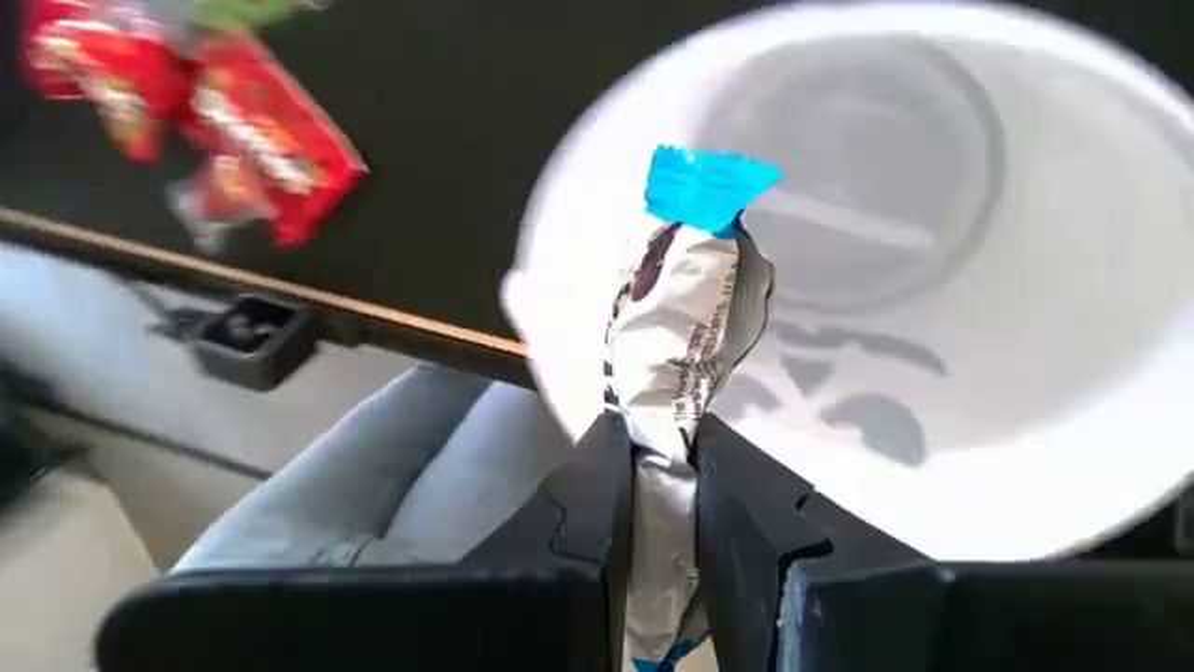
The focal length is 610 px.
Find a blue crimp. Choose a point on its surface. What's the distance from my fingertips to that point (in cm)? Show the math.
Where the fingertips would meet: at (668, 439), depth: about 10.9 cm
Blue crimp: at (702, 183), depth: about 9.2 cm
Forward = object depth - fingertip depth = 9.2 - 10.9 = -1.7 cm
Right of the fingertips: about 0.4 cm
Down from the fingertips: about -4.2 cm
Straight-line distance = sqrt(forward^2 + right^2 + down^2) = sqrt((-1.7)^2 + 0.4^2 + (-4.2)^2) = 4.5 cm
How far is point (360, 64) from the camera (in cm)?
25.5
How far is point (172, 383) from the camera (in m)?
1.816
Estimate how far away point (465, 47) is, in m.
0.239
